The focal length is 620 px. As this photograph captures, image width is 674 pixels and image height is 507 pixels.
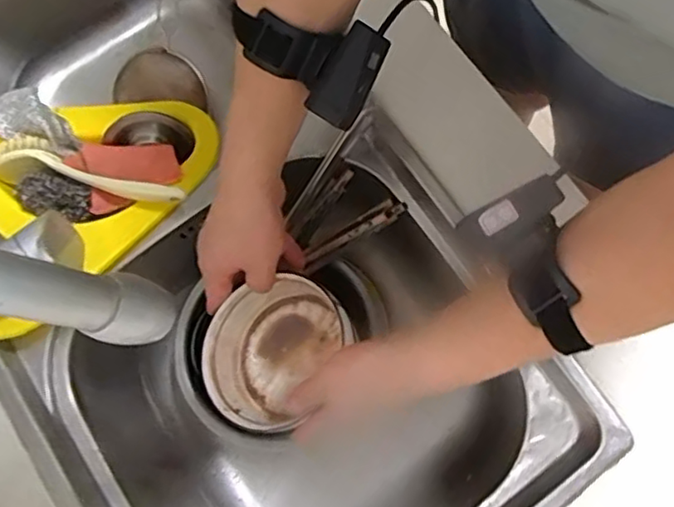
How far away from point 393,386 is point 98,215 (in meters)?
0.340

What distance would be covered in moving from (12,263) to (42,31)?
1.929 ft

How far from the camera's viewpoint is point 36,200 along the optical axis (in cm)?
59.1

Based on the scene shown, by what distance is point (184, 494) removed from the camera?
64.9 centimetres

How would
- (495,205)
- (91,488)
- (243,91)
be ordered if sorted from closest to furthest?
1. (495,205)
2. (243,91)
3. (91,488)

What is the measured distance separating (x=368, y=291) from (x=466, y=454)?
0.196m

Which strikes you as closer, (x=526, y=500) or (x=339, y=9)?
(x=339, y=9)

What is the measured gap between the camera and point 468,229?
0.401 m

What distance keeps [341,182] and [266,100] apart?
0.171m

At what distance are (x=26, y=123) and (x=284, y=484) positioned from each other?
0.439m

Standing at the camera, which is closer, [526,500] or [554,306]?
[554,306]

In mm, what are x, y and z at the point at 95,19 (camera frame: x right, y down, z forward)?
(-285, -282, 763)

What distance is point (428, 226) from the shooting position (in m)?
0.556

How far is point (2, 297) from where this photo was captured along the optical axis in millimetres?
251

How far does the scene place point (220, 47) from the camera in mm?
778

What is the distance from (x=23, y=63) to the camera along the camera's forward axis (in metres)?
0.747

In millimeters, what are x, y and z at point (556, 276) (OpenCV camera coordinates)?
(132, 14, 359)

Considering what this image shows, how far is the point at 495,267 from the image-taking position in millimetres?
394

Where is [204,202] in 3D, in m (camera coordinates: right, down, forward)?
(-0.120, -0.050, 0.597)

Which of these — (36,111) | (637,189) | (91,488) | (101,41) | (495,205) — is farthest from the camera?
(101,41)

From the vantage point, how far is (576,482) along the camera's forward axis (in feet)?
1.615

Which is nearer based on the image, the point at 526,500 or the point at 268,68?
the point at 268,68

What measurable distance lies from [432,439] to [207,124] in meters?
0.395
